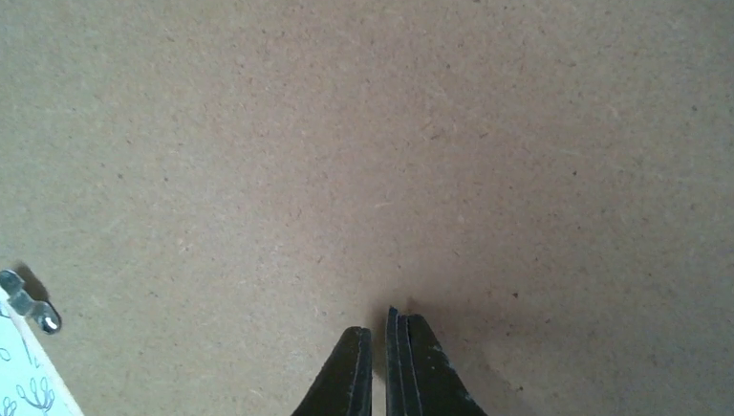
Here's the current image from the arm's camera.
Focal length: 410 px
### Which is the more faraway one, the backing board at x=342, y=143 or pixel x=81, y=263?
pixel x=81, y=263

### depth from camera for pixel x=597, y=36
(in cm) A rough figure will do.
approximately 8 cm

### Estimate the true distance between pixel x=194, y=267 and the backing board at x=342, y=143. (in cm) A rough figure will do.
approximately 5 cm

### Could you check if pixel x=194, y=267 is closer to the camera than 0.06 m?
no

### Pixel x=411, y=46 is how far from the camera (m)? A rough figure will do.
approximately 0.09 m

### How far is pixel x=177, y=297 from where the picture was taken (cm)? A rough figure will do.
approximately 11 cm

